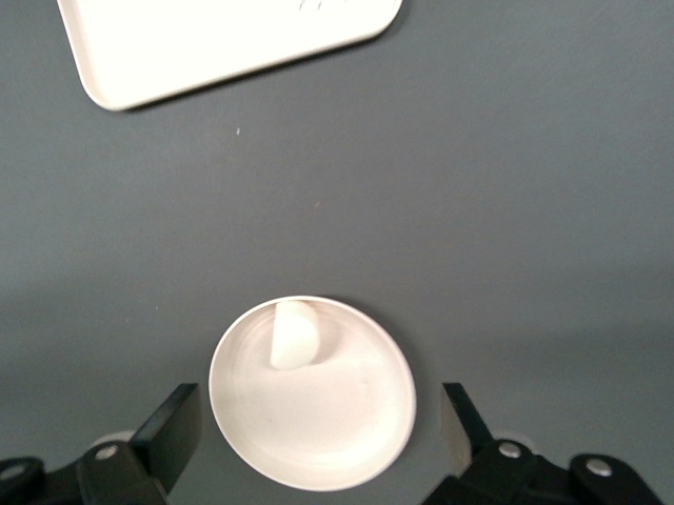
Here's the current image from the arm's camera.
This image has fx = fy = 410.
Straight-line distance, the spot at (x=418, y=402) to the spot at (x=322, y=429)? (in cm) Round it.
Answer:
10 centimeters
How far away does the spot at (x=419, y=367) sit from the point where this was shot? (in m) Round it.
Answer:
0.39 meters
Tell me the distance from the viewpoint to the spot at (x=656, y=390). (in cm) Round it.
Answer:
36 centimeters
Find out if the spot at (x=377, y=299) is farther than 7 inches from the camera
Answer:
Yes
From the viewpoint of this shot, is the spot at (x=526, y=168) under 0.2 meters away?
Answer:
No
